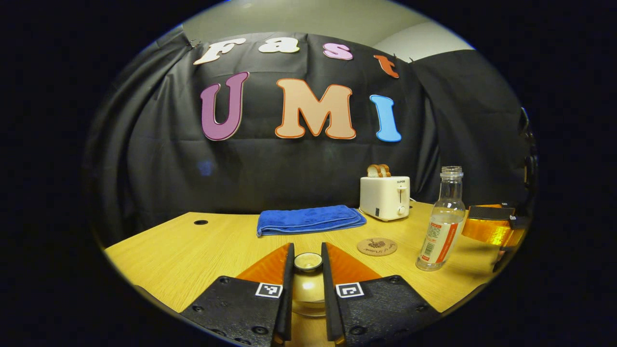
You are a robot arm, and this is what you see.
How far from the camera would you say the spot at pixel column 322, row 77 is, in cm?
Roughly 59.0cm from the viewpoint.
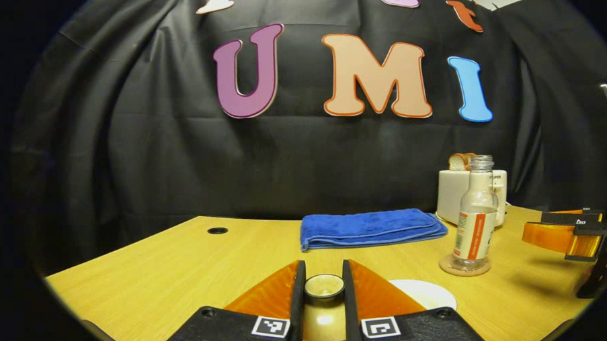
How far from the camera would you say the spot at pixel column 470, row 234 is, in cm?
Roughly 21.2cm from the viewpoint.
